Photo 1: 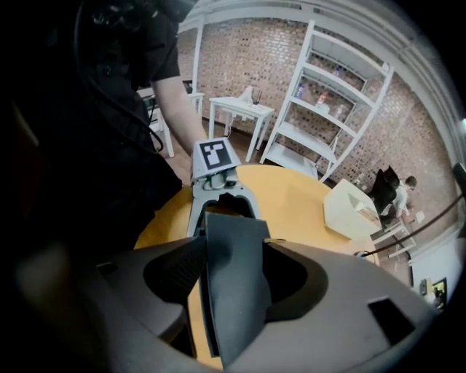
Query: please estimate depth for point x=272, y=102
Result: Depth: 5 feet.
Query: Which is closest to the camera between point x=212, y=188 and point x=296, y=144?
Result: Should be point x=212, y=188.
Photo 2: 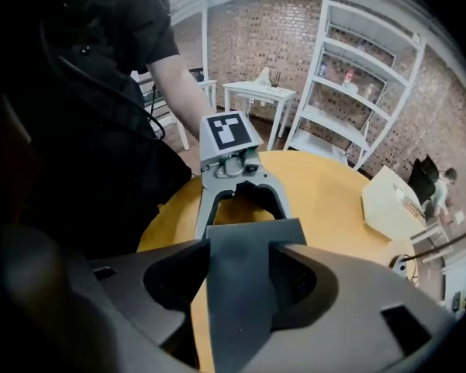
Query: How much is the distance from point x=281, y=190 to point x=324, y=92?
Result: Approximately 7 feet.
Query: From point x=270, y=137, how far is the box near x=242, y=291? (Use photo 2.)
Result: Close to 5 feet.
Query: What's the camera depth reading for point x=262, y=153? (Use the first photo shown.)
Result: Depth: 6 feet.
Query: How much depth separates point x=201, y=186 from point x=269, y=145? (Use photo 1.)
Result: Looks like 4 feet.
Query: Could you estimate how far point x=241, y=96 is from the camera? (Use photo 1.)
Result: Looks like 4 feet.
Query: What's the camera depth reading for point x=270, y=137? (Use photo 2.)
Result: That's 4 feet.
